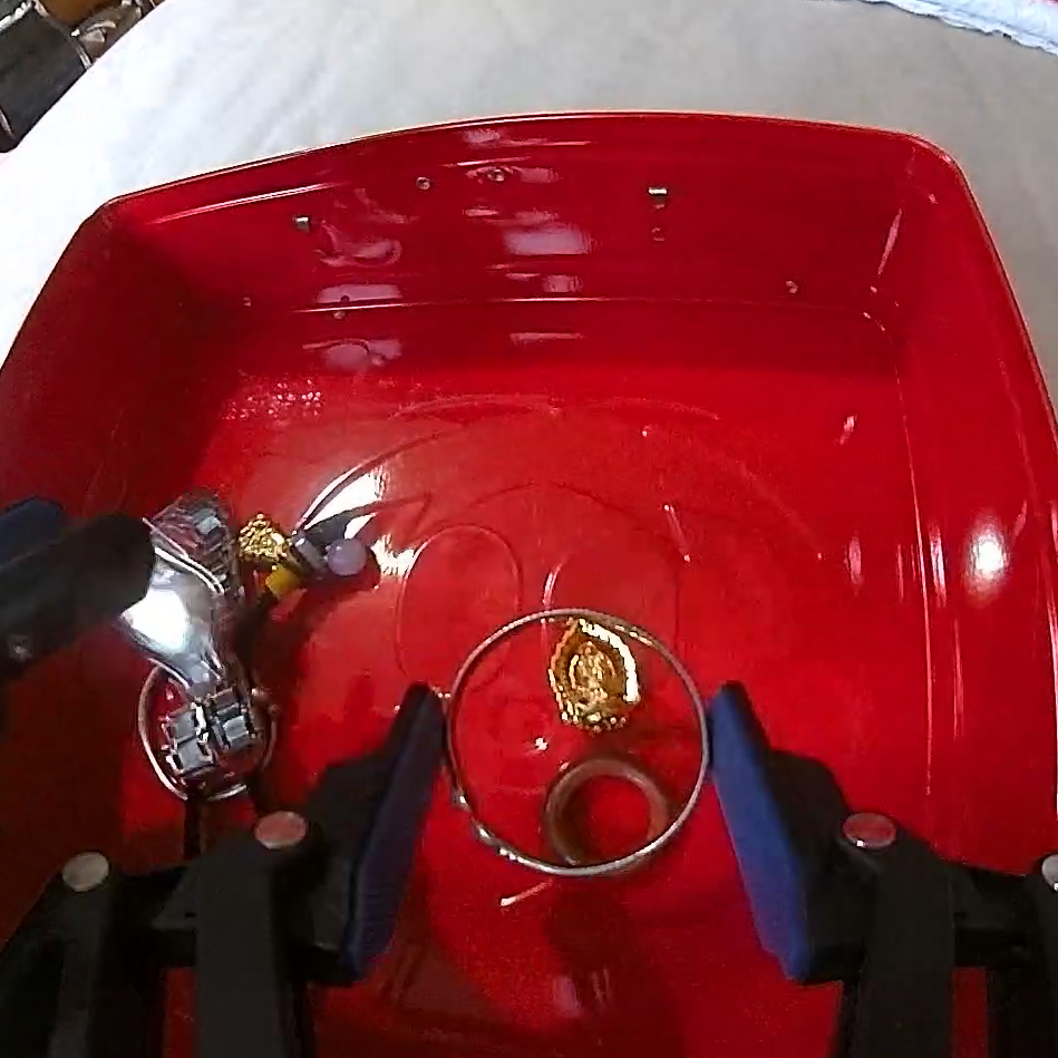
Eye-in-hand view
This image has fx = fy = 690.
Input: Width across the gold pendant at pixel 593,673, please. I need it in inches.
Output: The gold pendant at pixel 593,673: about 0.9 in.
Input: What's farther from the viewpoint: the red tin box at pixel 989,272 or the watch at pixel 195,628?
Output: The farther one is the watch.
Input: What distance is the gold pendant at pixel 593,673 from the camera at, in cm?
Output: 15.3 cm, roughly.
